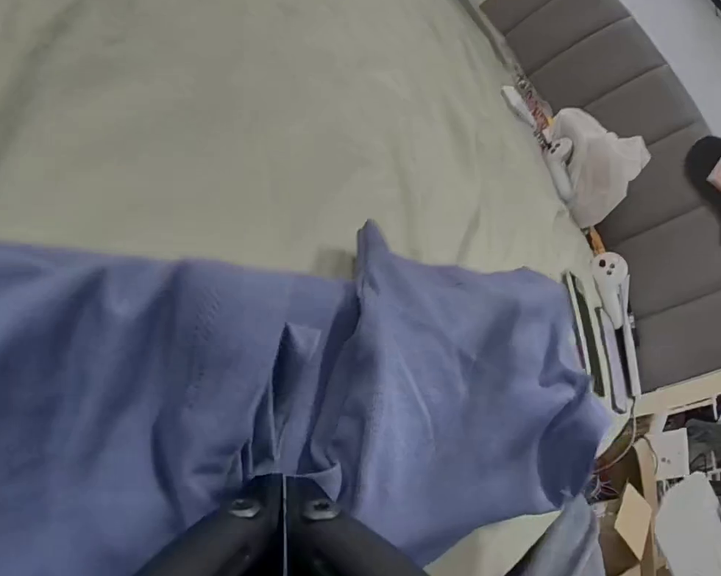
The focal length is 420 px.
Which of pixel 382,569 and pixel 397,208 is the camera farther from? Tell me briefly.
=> Pixel 397,208 is further away.
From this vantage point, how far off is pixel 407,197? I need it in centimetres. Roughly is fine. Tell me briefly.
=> Close to 24 centimeters.
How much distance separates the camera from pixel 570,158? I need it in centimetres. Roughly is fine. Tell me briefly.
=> It's 68 centimeters away.
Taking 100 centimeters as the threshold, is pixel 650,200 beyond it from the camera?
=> no
